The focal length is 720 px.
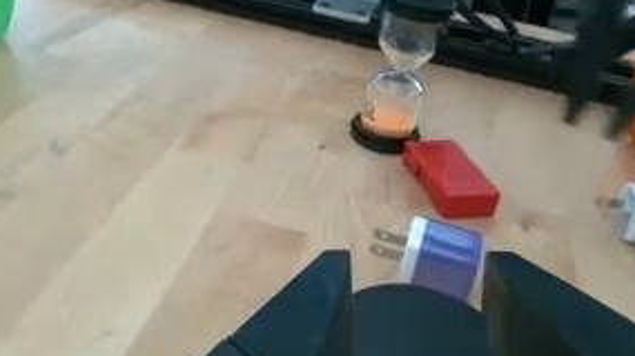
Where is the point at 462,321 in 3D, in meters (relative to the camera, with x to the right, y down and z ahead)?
(0.036, 0.035, 0.179)

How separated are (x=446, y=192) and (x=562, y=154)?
14.0 centimetres

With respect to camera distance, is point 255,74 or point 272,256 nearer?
point 272,256

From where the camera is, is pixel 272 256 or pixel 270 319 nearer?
pixel 270 319

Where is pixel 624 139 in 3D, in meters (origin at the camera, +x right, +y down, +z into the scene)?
(0.230, -0.029, 0.528)

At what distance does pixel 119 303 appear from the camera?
306 mm

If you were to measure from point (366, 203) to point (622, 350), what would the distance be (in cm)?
32.8

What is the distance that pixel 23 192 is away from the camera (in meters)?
0.361

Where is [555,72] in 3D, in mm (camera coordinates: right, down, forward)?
(197, -87, 584)

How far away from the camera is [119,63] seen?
503mm

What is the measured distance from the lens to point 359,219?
0.387 meters

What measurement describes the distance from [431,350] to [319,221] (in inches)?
8.39

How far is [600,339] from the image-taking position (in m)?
0.075

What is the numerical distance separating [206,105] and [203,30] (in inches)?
5.25

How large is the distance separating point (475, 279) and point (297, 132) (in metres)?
0.174

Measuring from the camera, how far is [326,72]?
549 millimetres

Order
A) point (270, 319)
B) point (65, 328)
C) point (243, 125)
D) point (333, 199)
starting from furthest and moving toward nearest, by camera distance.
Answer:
1. point (243, 125)
2. point (333, 199)
3. point (65, 328)
4. point (270, 319)

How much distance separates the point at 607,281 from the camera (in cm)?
37.1

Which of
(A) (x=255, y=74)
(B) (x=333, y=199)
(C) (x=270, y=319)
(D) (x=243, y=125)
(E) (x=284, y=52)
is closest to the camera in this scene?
(C) (x=270, y=319)

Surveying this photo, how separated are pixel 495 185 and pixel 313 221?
128 mm

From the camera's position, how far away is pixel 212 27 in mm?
589

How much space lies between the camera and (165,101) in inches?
18.44

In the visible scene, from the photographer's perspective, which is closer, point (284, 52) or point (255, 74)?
point (255, 74)
